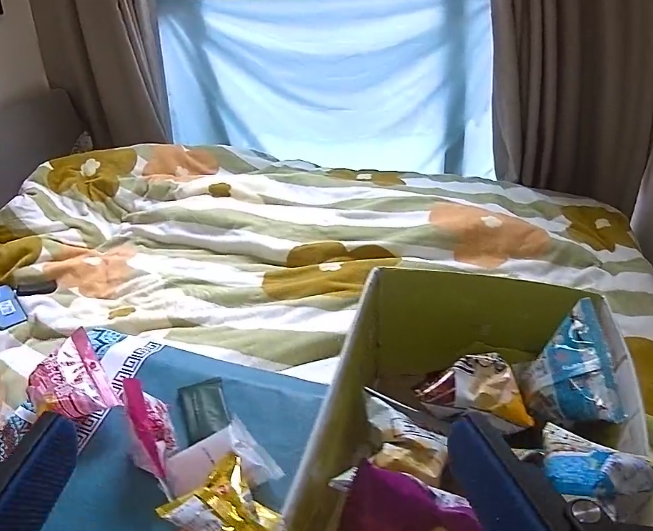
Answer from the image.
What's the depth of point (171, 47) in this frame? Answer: About 148.4 cm from the camera.
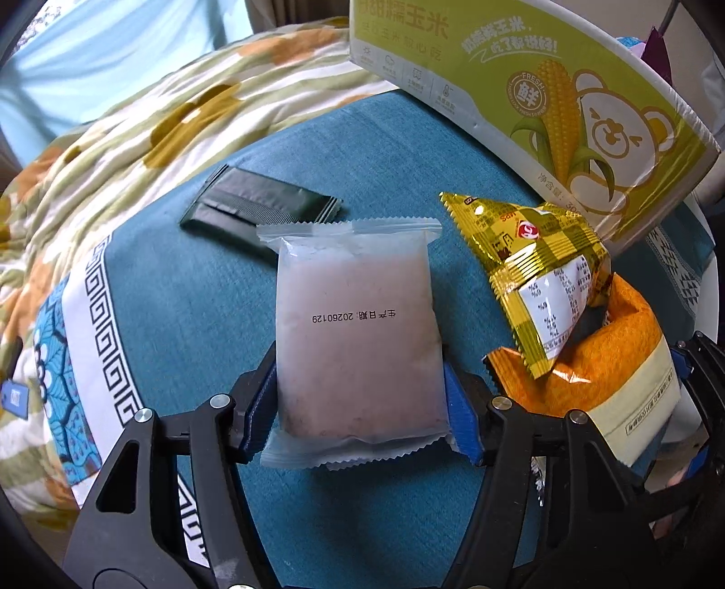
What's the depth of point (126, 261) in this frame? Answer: About 13.7 cm from the camera.
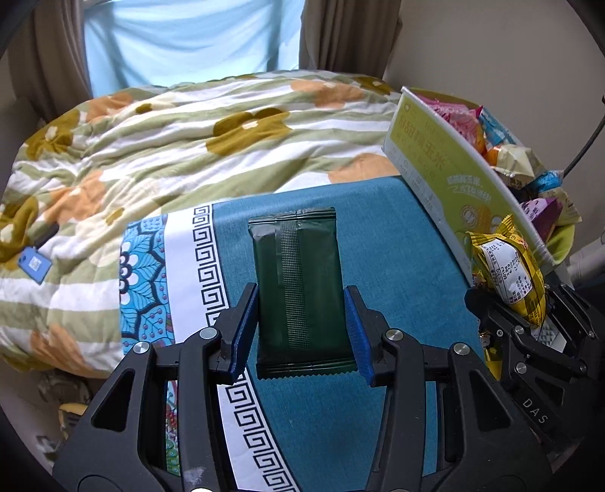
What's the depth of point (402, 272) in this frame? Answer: About 25.0 cm from the camera.
